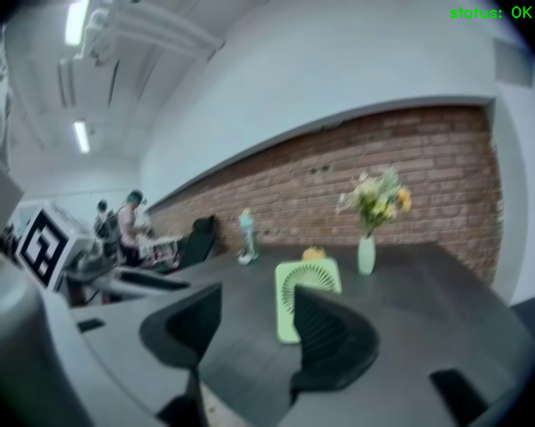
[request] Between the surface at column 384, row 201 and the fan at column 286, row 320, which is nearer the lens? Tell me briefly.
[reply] The fan at column 286, row 320, it seems.
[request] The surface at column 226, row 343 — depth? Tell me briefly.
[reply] 8.9 in from the camera.
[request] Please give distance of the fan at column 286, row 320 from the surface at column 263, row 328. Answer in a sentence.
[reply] It's about 2.9 in.
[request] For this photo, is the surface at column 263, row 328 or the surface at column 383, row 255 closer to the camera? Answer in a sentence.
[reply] The surface at column 263, row 328 is closest.
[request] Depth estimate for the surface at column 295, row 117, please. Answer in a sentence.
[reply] It's 26.8 in away.
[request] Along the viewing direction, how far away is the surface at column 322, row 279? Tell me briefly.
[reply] Around 10.5 in.
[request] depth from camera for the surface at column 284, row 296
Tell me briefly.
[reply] Close to 10.4 in.
